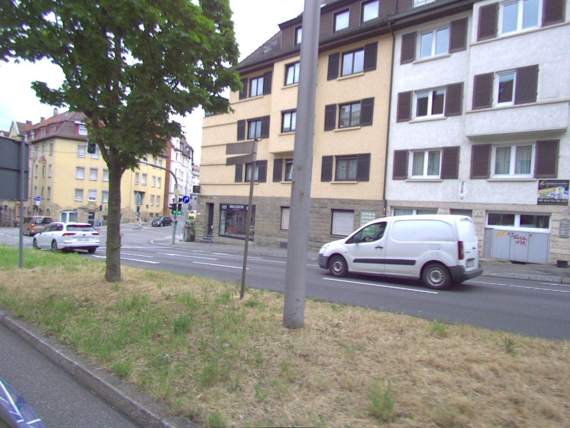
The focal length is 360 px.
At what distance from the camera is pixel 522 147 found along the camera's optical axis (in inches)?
605

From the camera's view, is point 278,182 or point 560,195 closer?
point 560,195

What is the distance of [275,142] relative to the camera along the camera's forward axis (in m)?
23.4

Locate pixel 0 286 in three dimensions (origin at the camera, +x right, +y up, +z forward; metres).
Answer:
(-5.62, -1.39, 7.07)

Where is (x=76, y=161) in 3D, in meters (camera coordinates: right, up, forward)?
(-30.95, 7.56, 52.97)

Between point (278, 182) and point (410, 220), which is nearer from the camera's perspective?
point (410, 220)

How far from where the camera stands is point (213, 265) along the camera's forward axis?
1254 cm

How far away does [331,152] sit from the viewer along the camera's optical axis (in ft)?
69.1

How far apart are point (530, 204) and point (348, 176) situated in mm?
9074

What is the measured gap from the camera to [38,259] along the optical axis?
1177cm

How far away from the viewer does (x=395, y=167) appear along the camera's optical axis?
18.4m

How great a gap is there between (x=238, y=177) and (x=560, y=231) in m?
19.1

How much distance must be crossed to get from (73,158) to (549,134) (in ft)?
188

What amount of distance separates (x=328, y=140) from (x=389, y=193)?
5032 mm

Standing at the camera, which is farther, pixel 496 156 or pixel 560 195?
pixel 496 156

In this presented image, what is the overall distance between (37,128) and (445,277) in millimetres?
76836

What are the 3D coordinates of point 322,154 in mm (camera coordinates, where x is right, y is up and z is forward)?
(2283, 3464, 21301)

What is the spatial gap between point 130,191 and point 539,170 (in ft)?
178

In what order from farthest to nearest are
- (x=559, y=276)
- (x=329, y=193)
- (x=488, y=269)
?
1. (x=329, y=193)
2. (x=559, y=276)
3. (x=488, y=269)

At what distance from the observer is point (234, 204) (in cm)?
2641

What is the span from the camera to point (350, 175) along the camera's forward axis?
67.9 ft

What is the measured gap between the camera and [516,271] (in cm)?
725

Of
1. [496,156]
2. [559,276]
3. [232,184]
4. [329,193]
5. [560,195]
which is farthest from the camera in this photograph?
[232,184]
